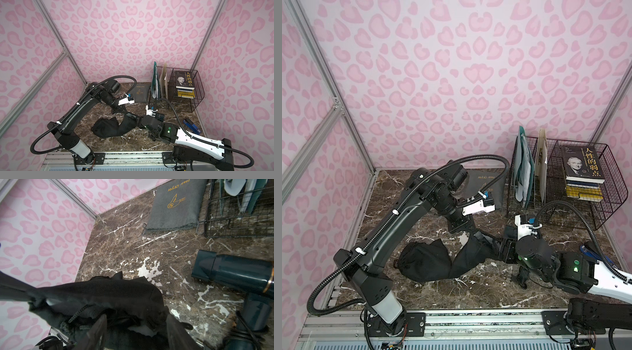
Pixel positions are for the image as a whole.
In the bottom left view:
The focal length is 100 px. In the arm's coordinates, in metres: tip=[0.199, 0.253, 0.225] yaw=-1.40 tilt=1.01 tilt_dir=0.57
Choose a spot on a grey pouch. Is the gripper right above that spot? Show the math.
Grey pouch: at (174, 205)
Spot straight below the gripper: (178, 315)
Offset right in the picture ≈ 0.049 m (as if seen from straight overhead; perspective puts the point's pixel left of the landing spot)
Offset up in the picture ≈ 0.368 m
Picture right, in the arm's axes = (cos(yaw), sin(yaw)) = (cos(-1.40), sin(-1.40)) = (0.170, -0.985)
Picture up, in the arm's axes = (-sin(yaw), cos(yaw)) = (0.985, 0.170)
Move = offset right * picture right + offset up * picture up = 0.049 * (0.170, -0.985) + 0.368 * (0.985, 0.170) = (0.371, 0.014) m
Goal = tip + move = (0.199, 0.253) + (0.371, 0.014) = (0.570, 0.267) m
Distance to move = sqrt(0.371^2 + 0.014^2) = 0.371 m
Lined up (within 0.02 m)? 0.371 >= 0.02, so no
